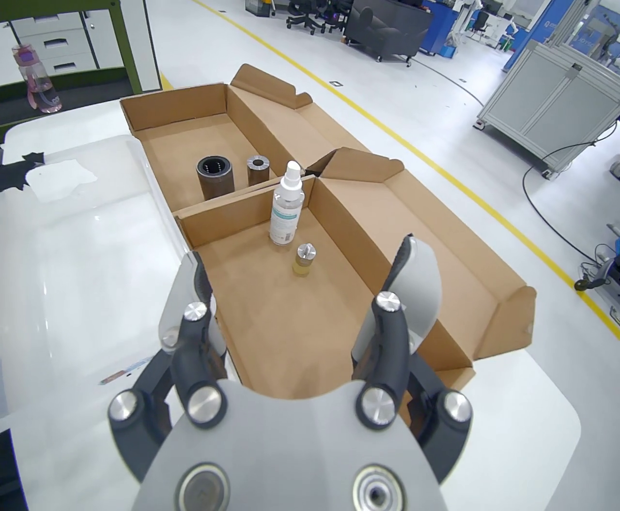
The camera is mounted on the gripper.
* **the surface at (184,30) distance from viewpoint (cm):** 247
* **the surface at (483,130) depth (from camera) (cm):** 235
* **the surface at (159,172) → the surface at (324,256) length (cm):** 33
